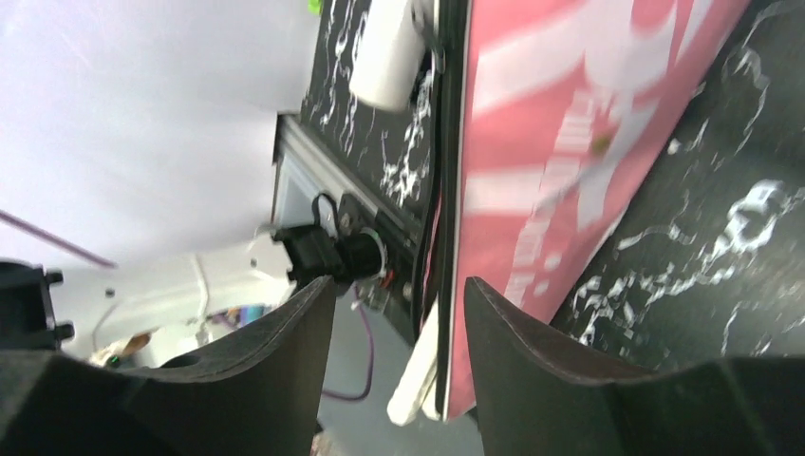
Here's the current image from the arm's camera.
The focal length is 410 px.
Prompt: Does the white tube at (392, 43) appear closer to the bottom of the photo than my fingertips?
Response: No.

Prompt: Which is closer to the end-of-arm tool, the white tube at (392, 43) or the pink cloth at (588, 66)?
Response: The pink cloth.

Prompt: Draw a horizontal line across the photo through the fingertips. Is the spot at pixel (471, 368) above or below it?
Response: Below.

